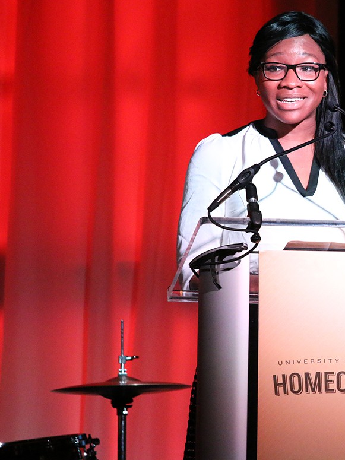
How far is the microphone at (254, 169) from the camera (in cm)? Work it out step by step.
Opposite edges: (207, 207), (335, 126)
Real size parallel to the image plane ~ 29.1 cm
Size in the image = sqrt((335 - 207)**2 + (207 - 126)**2) = 151 px
Focal length ~ 3900 px
Depth = focal length * real size / size in the image = 3900 * 29.1 / 151 = 751.6 cm
